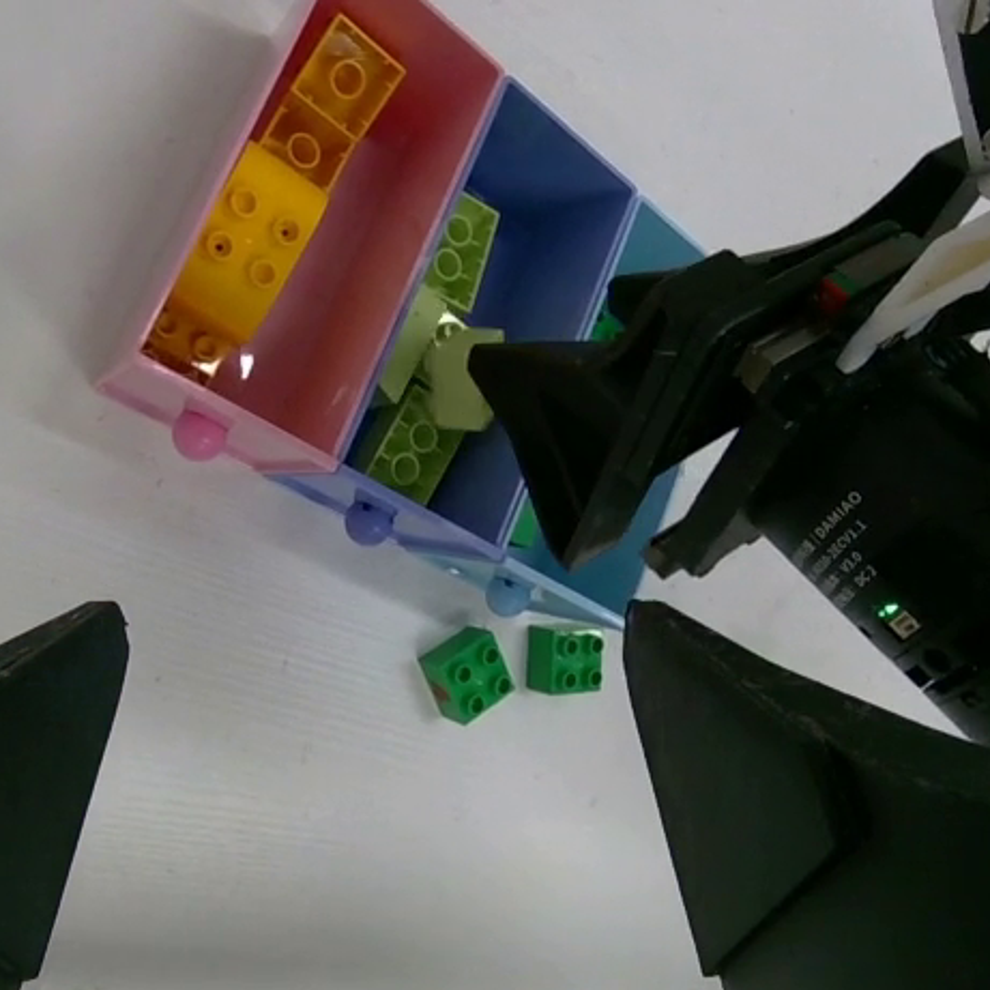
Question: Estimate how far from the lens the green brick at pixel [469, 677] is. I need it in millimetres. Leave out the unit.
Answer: 372

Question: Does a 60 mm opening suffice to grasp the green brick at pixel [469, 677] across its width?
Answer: Yep

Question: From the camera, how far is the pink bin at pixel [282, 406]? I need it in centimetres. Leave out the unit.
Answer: 34.5

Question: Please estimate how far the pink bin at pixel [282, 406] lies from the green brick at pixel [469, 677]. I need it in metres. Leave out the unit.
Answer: 0.142

